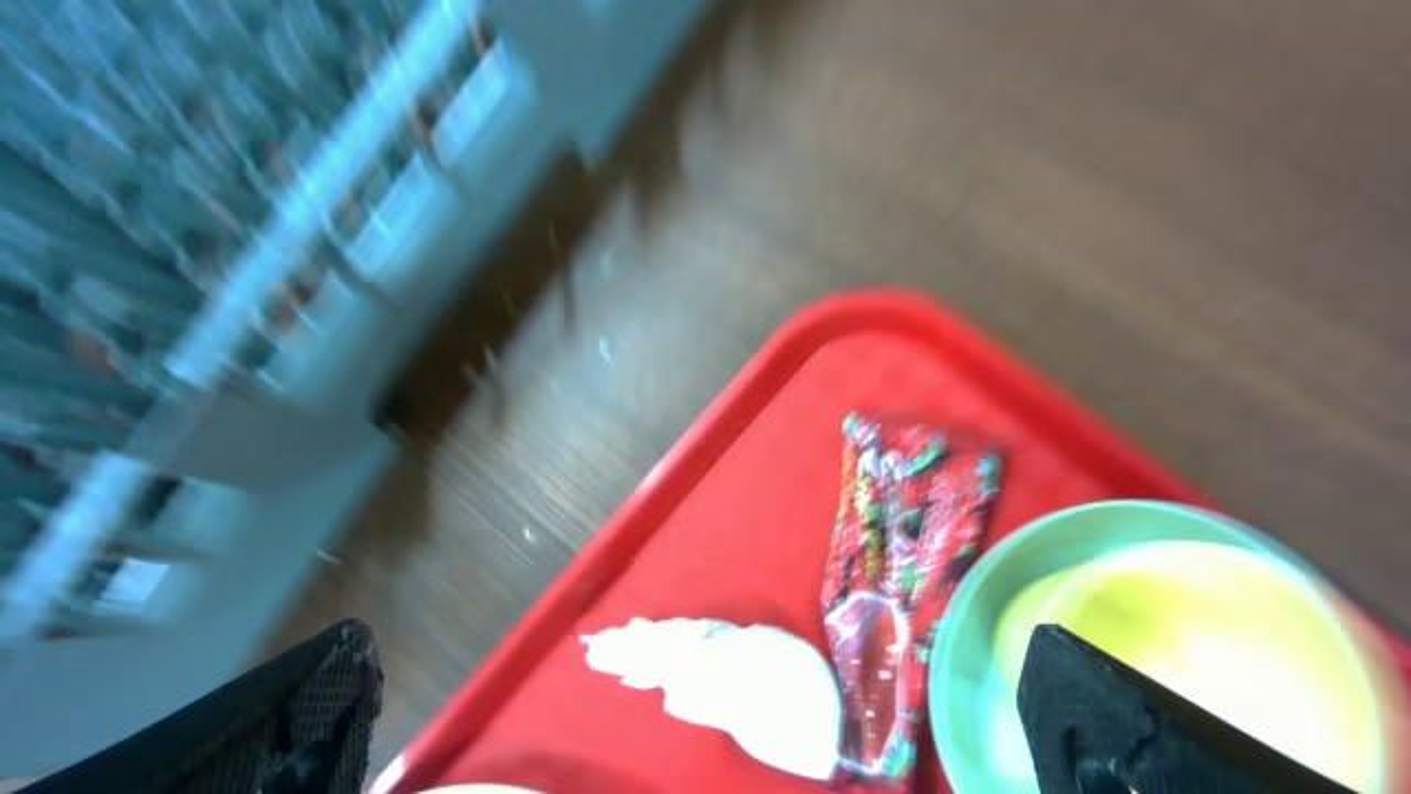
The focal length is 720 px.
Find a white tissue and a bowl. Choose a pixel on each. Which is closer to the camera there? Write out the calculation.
White tissue: pixel (746, 682), depth ≈ 25.2 cm
Bowl: pixel (1050, 574), depth ≈ 22.4 cm
Depths: 22.4 < 25.2
Closer: bowl
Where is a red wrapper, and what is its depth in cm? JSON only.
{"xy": [918, 466], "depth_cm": 27.5}
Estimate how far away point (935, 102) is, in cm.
30.7
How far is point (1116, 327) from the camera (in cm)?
27.5
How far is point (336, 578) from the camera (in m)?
0.31
